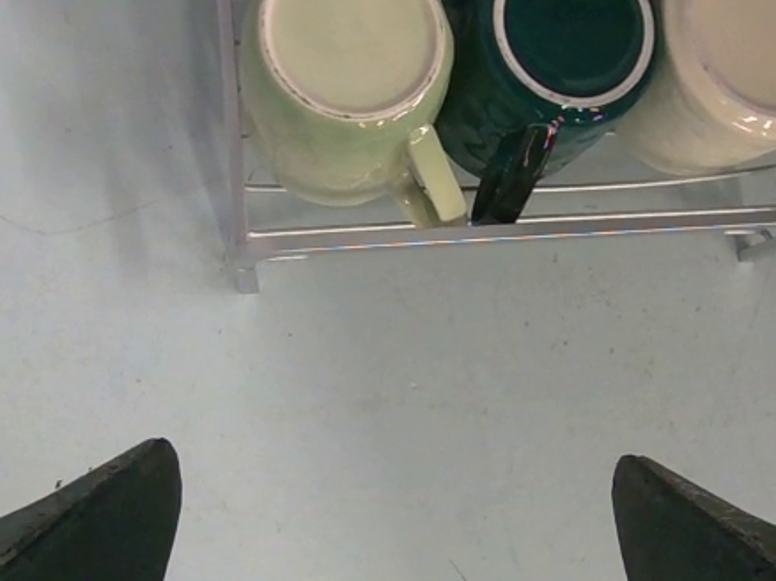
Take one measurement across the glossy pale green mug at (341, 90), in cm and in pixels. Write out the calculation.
Actual span: about 8.2 cm
Opposite edges: (243, 98), (447, 83)
Span in pixels = sqrt((447 - 243)^2 + (98 - 83)^2) = 205 px
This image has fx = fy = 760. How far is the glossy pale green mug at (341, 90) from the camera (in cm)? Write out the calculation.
Depth = focal length * actual span / span in pixels = 760 * 8.2 / 205 = 30.4 cm
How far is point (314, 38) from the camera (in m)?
0.287
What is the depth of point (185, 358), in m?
0.406
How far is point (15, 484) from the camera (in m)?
0.391
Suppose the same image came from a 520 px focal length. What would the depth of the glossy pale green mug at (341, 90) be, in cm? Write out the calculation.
Depth = focal length * actual span / span in pixels = 520 * 8.2 / 205 = 20.8 cm
